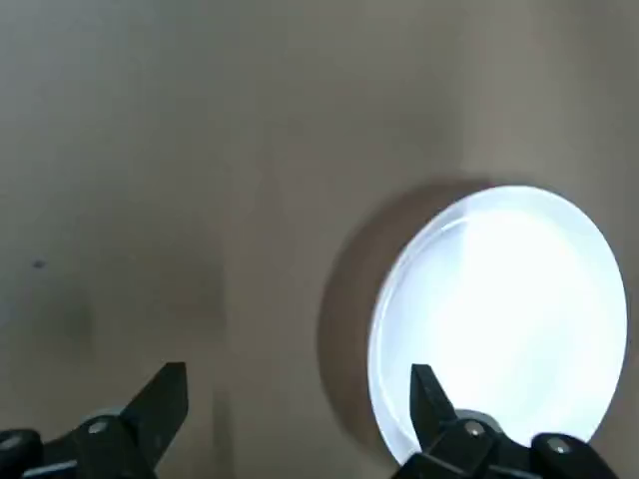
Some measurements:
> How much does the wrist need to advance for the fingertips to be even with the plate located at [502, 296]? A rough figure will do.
Close to 9 centimetres.
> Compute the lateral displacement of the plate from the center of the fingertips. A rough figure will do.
12 centimetres to the right.
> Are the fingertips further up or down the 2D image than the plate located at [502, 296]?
In the 2D image, the fingertips appear further down.
